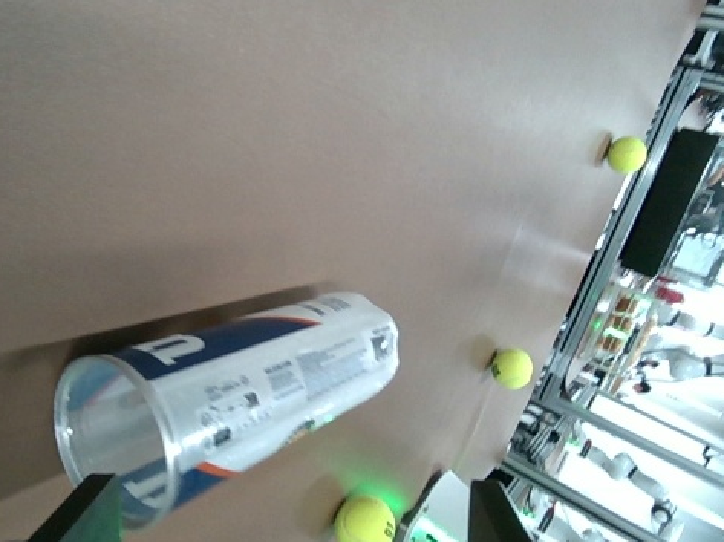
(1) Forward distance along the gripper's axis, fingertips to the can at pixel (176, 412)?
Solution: approximately 8.4 cm
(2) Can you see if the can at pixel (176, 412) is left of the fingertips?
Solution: yes
